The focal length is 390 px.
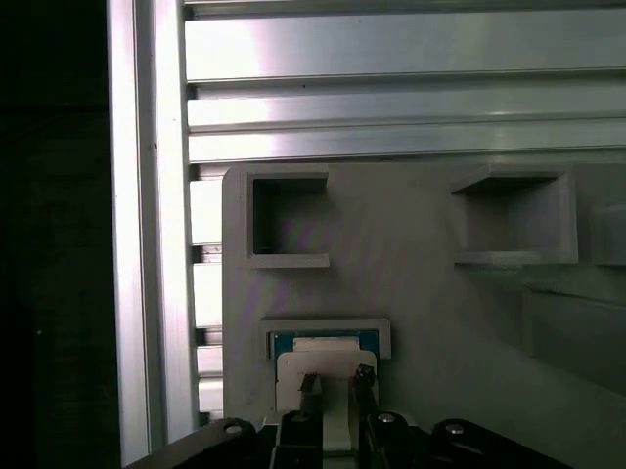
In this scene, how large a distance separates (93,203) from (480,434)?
3.600 ft

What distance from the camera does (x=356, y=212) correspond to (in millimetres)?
183

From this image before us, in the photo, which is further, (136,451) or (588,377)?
(136,451)

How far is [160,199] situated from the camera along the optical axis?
0.188 metres

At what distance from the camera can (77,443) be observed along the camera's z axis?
3.223 feet

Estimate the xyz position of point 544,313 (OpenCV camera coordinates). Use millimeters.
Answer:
(103, 33, 170)

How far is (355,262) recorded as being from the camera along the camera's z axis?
182mm

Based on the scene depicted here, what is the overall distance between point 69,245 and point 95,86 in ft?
1.386

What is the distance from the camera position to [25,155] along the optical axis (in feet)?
3.294

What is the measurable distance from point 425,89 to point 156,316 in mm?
174

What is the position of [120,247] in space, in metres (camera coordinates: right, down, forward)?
(-0.092, 0.004, 0.185)

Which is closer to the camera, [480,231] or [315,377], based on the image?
[315,377]

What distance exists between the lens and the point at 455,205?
0.601ft

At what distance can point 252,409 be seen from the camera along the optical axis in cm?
17.8

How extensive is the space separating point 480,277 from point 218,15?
0.182 meters

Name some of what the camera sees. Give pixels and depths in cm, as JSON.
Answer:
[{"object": "cpu", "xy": [329, 360], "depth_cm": 16.2}, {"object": "grey fixture tray", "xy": [421, 293], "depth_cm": 18.2}]

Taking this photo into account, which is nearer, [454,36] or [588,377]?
[588,377]

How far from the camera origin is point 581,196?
18.6 cm
